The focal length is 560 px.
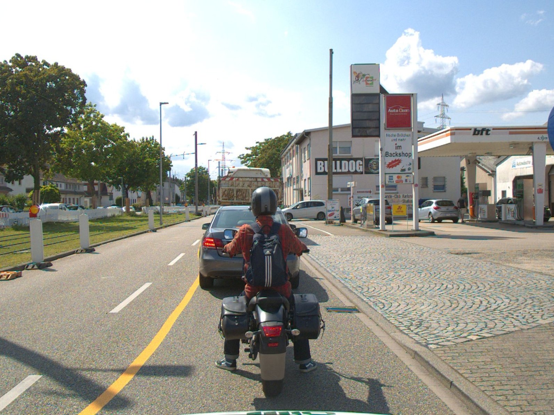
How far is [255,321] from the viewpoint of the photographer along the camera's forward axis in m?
4.66

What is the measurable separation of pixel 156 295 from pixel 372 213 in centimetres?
2051

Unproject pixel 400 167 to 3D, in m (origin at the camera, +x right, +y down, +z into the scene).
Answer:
(5.68, -1.74, 25.90)

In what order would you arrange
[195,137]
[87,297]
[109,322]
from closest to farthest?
[109,322] < [87,297] < [195,137]

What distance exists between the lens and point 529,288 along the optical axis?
9266mm

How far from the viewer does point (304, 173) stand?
55.7 metres

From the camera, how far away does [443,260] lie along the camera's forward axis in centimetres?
1382

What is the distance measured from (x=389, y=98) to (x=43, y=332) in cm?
2164

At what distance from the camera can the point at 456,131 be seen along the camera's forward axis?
94.7ft

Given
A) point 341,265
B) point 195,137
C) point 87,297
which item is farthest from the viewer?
point 195,137

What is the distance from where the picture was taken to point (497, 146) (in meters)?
32.3

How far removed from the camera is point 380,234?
24.3 metres

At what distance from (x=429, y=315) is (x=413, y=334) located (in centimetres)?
125

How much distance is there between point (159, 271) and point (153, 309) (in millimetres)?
4400

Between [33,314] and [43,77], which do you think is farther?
[43,77]

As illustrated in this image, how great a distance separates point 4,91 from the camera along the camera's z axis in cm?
3823

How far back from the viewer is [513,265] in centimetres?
1258

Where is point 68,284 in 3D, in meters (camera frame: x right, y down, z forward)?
(-4.10, 1.44, 10.89)

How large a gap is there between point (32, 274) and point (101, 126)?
153ft

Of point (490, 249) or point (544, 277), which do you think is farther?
point (490, 249)

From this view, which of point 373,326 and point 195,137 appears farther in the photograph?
point 195,137

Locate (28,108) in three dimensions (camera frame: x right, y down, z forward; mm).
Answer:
(-16991, -6462, 37800)

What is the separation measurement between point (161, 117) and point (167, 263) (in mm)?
28868
